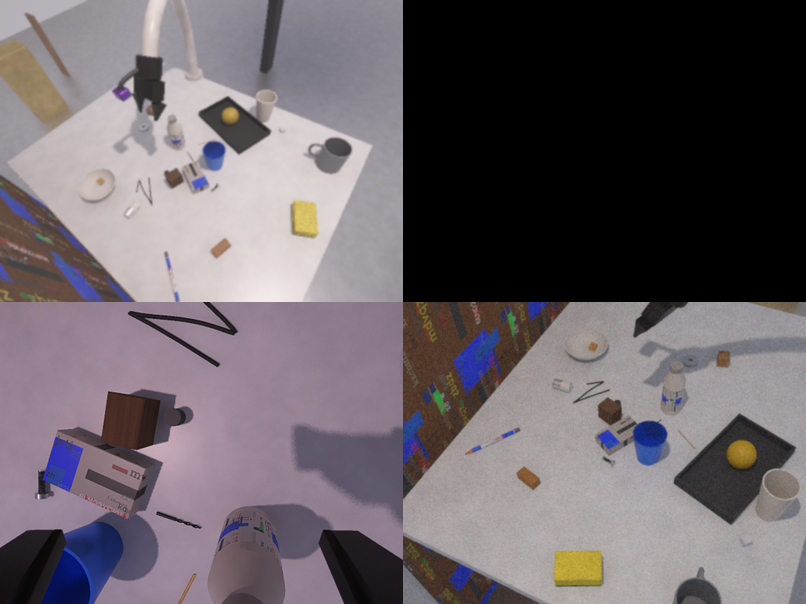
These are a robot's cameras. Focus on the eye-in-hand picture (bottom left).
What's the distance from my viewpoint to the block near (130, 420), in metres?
0.277 m
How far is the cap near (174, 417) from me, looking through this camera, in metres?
0.297 m
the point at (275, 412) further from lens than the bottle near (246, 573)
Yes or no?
yes
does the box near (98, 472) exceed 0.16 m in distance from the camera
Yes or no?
yes
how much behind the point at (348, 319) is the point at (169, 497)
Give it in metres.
0.051 m
